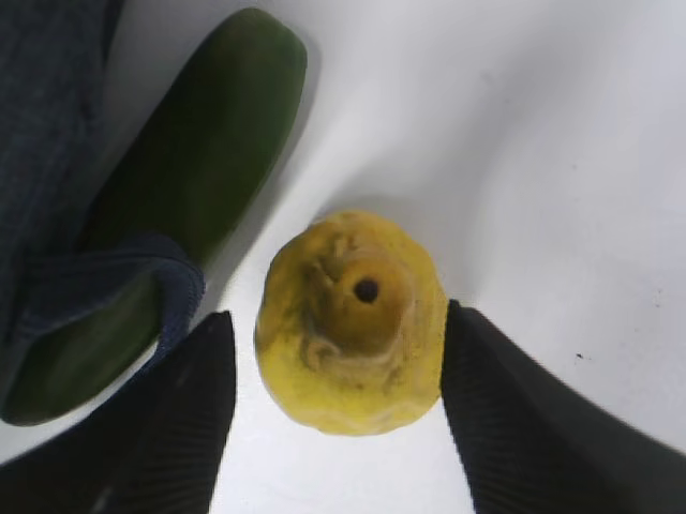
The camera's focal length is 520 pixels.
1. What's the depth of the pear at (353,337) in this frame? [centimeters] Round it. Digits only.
14
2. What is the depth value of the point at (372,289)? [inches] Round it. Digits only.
6
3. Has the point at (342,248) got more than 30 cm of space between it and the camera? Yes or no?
no
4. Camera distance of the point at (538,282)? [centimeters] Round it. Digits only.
20
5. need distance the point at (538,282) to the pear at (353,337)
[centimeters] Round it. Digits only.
9
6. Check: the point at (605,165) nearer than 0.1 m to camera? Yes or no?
no
